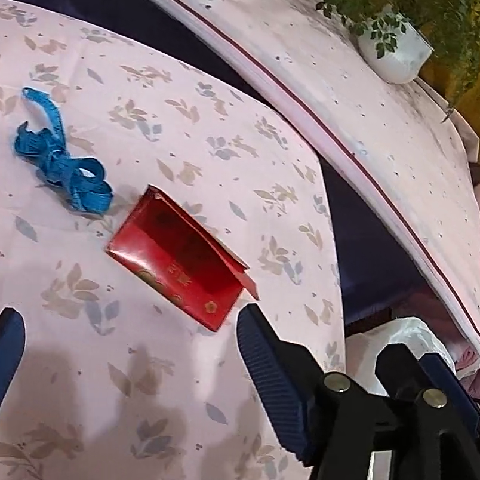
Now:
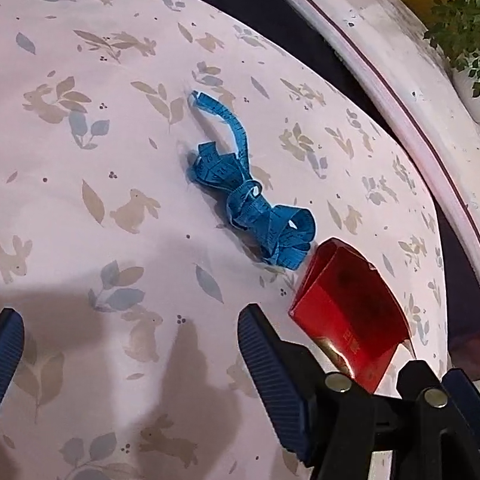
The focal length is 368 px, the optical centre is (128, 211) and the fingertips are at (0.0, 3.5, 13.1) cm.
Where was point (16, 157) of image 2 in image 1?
out of view
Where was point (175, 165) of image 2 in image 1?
[4, 145]
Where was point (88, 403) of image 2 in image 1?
out of view
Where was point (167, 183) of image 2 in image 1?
out of view
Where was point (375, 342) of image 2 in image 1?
[212, 276]
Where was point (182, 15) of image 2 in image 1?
[31, 29]
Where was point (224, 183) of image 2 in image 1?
[37, 152]
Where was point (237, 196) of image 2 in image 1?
[44, 159]
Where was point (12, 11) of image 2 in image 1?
out of view
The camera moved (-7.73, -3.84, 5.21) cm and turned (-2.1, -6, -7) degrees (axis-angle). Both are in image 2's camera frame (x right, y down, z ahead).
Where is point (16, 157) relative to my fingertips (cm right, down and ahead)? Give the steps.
Match in image 1: out of view, so can't triangulate
Estimated depth ~ 16.0 cm
Right of the camera ~ -5.1 cm
Down from the camera ~ -2.5 cm
Offset = (right, down, depth) - fingertips = (-5.1, -2.5, 16.0) - (0.0, 3.5, 13.1) = (-5.1, -6.0, 2.9) cm
If I closed now, would that point be between the fingertips? no
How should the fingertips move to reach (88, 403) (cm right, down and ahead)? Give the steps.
Match in image 1: out of view, so can't triangulate
Estimated depth ~ 12.8 cm
Right of the camera ~ -1.6 cm
Down from the camera ~ 7.4 cm
Offset = (right, down, depth) - fingertips = (-1.6, 7.4, 12.8) - (0.0, 3.5, 13.1) = (-1.6, 3.9, -0.3) cm
If I closed now, would that point be between the fingertips? no
